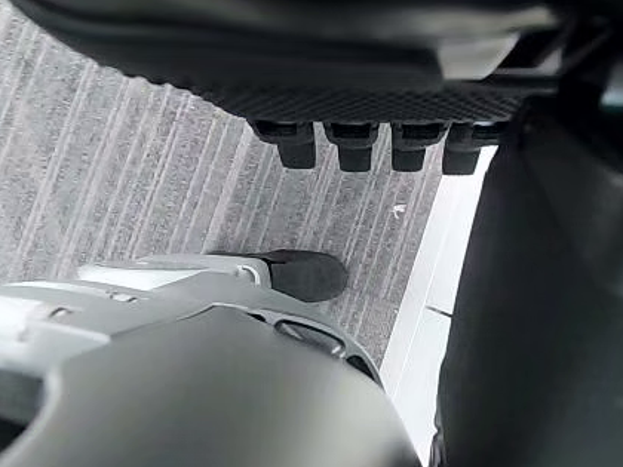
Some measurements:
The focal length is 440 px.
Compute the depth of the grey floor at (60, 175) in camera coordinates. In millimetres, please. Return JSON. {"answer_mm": 582}
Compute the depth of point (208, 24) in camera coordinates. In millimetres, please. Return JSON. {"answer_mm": 55}
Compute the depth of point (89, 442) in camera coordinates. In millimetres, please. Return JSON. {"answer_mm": 66}
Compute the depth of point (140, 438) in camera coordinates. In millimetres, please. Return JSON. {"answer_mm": 69}
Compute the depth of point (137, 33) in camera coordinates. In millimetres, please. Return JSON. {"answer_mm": 58}
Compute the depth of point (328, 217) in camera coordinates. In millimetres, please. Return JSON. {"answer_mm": 612}
